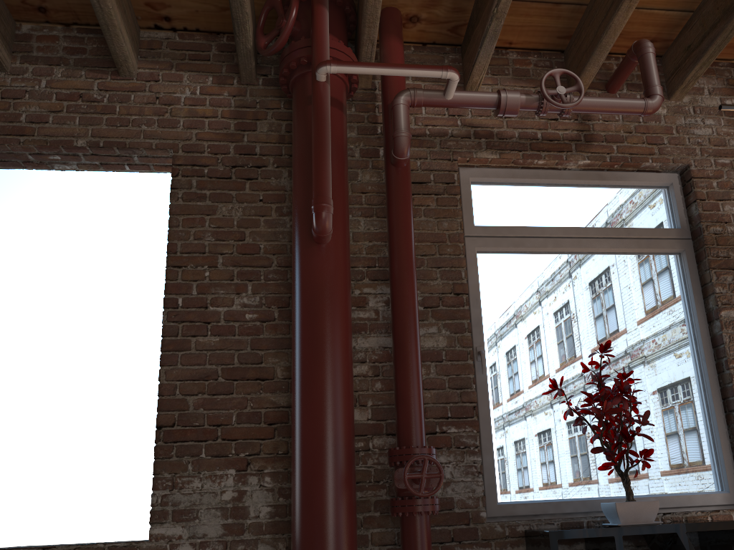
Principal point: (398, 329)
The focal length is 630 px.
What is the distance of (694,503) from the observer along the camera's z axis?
2984 millimetres

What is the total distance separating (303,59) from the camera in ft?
9.49

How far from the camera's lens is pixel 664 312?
327 centimetres

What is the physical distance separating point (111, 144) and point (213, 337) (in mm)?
1092

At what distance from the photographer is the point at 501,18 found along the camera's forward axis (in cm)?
293

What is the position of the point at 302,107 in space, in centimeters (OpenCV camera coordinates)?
(-44, -102, 290)

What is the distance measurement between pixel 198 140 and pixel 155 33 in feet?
2.17

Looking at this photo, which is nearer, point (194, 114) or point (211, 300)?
point (211, 300)

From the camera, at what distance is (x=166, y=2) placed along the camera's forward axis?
10.1 ft

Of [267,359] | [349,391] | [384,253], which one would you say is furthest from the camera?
[384,253]

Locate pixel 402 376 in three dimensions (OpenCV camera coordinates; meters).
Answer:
(0.02, 0.20, 2.65)

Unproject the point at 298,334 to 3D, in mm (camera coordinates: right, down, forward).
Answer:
(-414, 18, 2617)

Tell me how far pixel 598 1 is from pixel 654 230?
118 cm

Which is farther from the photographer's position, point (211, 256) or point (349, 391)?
point (211, 256)

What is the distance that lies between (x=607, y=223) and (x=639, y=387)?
893mm

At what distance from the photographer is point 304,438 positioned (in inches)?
97.6

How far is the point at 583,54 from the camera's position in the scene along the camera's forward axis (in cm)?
329

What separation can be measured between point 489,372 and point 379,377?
21.9 inches

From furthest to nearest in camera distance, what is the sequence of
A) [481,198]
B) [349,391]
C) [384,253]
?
[481,198] → [384,253] → [349,391]

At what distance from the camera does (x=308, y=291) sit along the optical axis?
264 cm

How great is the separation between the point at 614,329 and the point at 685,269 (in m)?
0.55

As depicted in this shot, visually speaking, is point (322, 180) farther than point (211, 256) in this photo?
No

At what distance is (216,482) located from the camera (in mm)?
2662
